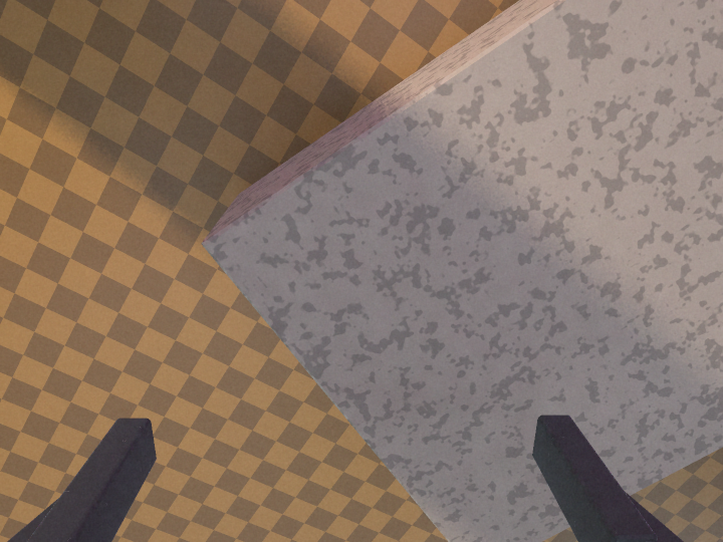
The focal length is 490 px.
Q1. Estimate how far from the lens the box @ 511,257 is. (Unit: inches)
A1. Around 4.7 inches

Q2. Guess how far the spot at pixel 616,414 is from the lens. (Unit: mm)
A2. Around 139 millimeters

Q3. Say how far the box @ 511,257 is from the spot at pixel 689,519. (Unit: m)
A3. Around 0.212 meters

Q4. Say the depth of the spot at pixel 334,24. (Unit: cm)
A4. Around 15.0 centimeters

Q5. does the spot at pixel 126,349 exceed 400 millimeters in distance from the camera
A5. Nope

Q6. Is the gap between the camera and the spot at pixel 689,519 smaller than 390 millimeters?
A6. Yep

